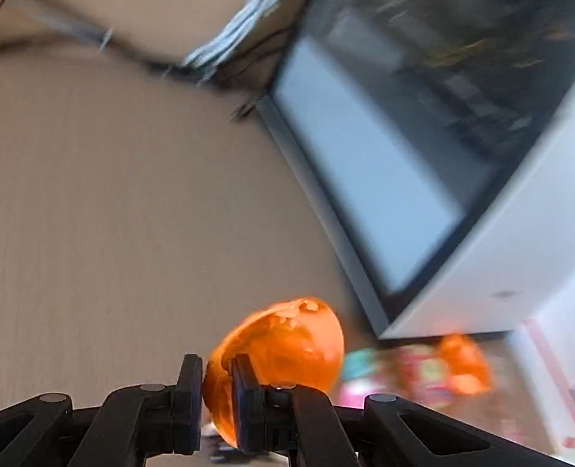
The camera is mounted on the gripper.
From where the picture was taken, the spot at pixel (518, 456) is about sixty-seven millimetres away.
The spot at pixel (326, 450) appears at a camera distance of seventy-four millimetres.
The actual distance between the spot at pixel (334, 444) and the spot at pixel (432, 464) is close to nineteen millimetres.
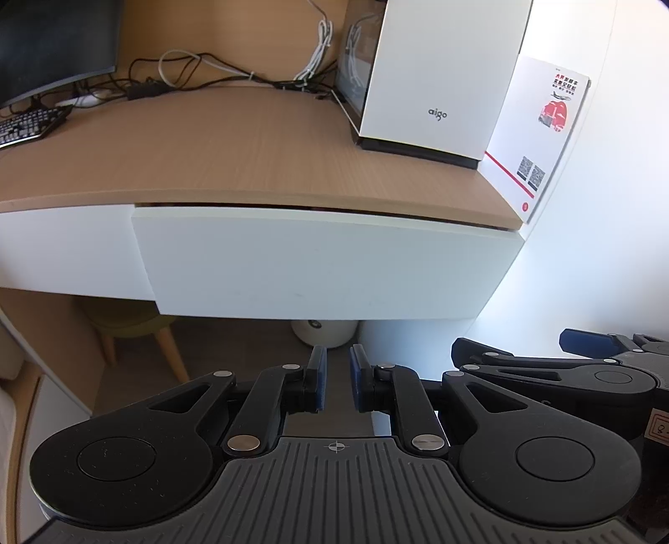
From where the picture was taken, the spot at pixel (111, 395) is about eight hundred sixty-three millimetres away.
The spot at pixel (259, 284) appears at a camera distance of three hundred seventy-four millimetres.
The actual distance between the spot at pixel (236, 522) and the spot at pixel (551, 80) is close to four hundred ninety-six millimetres.
